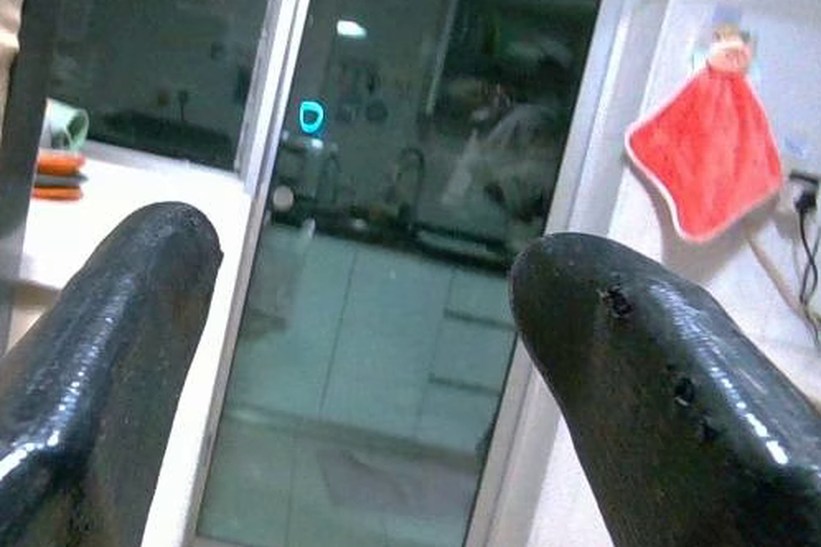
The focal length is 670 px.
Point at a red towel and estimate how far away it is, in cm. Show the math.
Location: (706, 150)
Opposite edges: (682, 90), (754, 206)
Size in the image = √((754 − 682)² + (206 − 90)²) = 137 px
Actual size ≈ 20.2 cm
Distance = focal length × actual size ÷ size in the image = 670 × 20.2 ÷ 137 = 98.8 cm
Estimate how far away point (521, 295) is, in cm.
10.2
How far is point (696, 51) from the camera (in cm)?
102.7
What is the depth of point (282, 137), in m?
1.241
